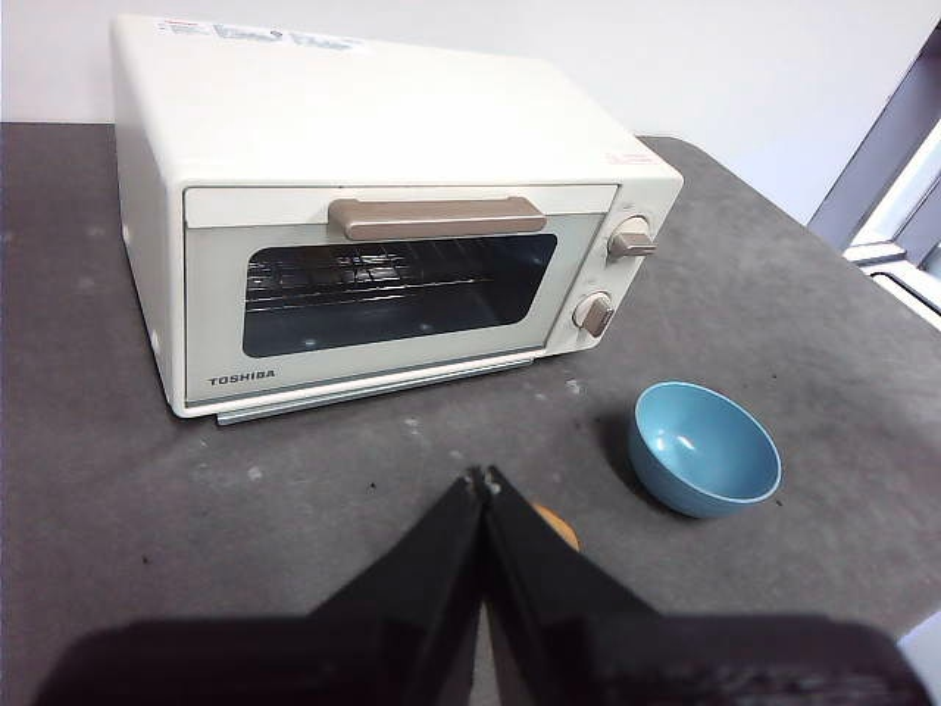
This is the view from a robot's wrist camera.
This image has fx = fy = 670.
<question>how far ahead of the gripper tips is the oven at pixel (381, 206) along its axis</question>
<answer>11.0 in more.</answer>
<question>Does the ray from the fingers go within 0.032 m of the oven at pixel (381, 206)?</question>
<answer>No.</answer>
